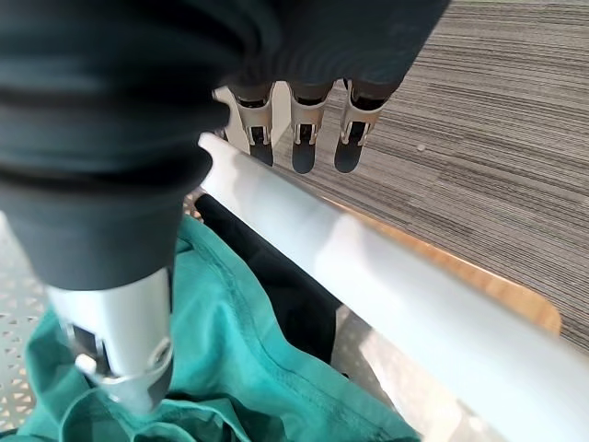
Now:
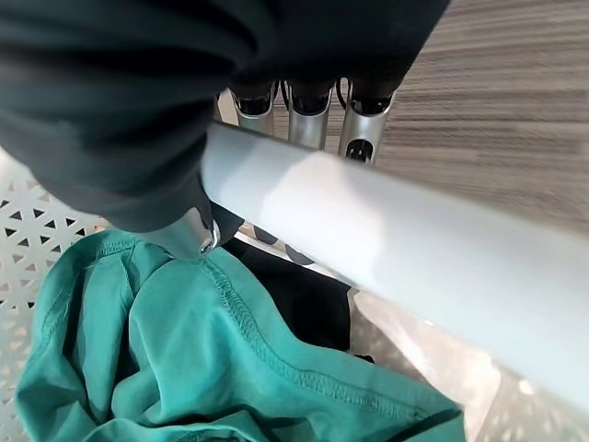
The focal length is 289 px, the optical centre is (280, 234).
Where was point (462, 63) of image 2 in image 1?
[534, 122]
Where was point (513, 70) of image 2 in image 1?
[586, 145]
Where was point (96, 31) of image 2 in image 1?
on the gripper
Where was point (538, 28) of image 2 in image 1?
out of view
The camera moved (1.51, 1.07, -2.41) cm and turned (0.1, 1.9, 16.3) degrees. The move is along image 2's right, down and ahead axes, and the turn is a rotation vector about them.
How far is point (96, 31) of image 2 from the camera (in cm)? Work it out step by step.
In image 1: it moves with the camera, so can't triangulate
Depth by eye ≈ 3.5 cm
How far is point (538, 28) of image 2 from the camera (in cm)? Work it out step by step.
In image 1: out of view, so can't triangulate
Depth by eye ≈ 51.9 cm
